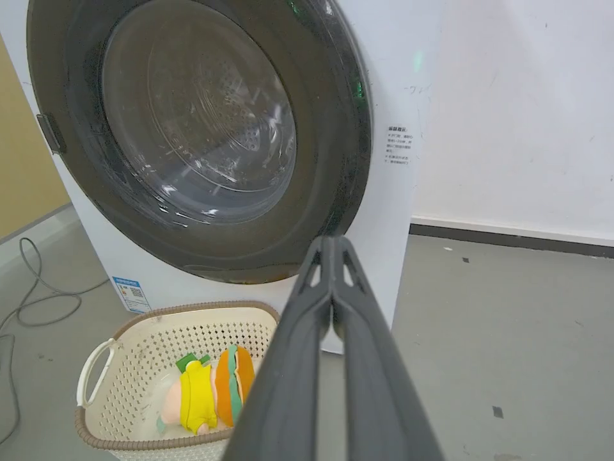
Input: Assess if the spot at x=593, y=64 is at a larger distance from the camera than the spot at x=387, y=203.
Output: Yes
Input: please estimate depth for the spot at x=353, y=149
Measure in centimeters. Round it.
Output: 35 centimeters
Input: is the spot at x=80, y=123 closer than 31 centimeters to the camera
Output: No
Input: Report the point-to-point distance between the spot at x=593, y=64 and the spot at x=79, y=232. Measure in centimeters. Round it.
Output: 157 centimeters
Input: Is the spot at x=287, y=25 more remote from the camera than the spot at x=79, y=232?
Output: No
